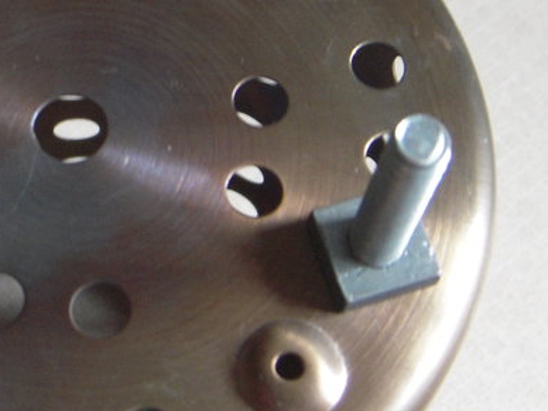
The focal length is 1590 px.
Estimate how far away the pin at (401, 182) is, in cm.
18.1
